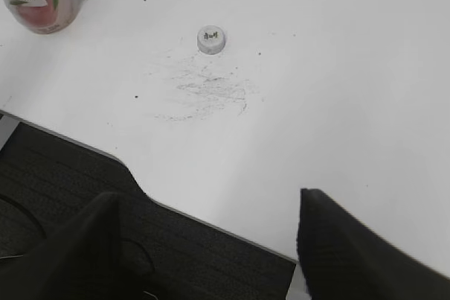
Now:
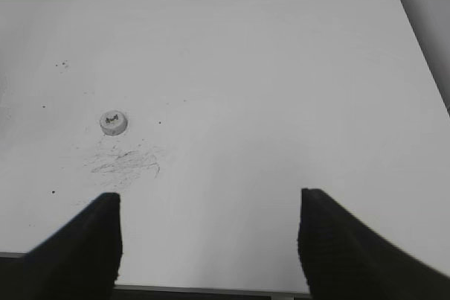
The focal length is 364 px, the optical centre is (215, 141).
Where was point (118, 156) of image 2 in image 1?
[207, 79]
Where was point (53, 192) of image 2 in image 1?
[135, 97]
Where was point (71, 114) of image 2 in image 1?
[170, 17]
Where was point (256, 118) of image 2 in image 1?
[370, 81]
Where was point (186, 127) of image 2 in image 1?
[286, 68]
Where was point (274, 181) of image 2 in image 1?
[366, 159]
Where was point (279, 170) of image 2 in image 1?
[376, 148]
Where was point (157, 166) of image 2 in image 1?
[244, 102]
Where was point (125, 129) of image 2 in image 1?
[221, 50]
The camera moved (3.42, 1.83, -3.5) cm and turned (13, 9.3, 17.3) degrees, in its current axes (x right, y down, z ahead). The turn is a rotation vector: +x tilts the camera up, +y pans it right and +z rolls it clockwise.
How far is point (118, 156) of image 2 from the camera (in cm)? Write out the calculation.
In image 1: (207, 79)
Lens distortion: small
Without the rotation = (207, 79) rotated by (-13, -9.3, -17.3) degrees = (142, 175)
Shift in x = 142 - 118 = 24 px
Pixels from centre = 142 - 215 = -73 px
Depth = (focal length × move right - pixels from centre × move ahead) / shift = (364 × 3.42 - (-73) × (-3.5)) / 24 = (1244.88 - 255.5) / 24 = 989.38 / 24 = 41.2 cm
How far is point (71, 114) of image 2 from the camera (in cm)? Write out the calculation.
In image 1: (170, 17)
Lens distortion: small
Without the rotation = (170, 17) rotated by (-13, -9.3, -17.3) degrees = (89, 127)
Shift in x = 89 - 71 = 18 px
Pixels from centre = 89 - 215 = -126 px
Depth = (focal length × move right - pixels from centre × move ahead) / shift = (364 × 3.42 - (-126) × (-3.5)) / 18 = (1244.88 - 441) / 18 = 803.88 / 18 = 44.7 cm
